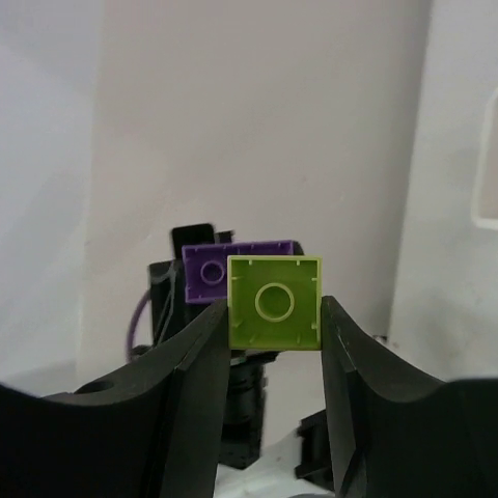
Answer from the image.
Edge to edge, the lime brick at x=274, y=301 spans 3.1cm.
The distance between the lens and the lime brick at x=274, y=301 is 14.0cm.
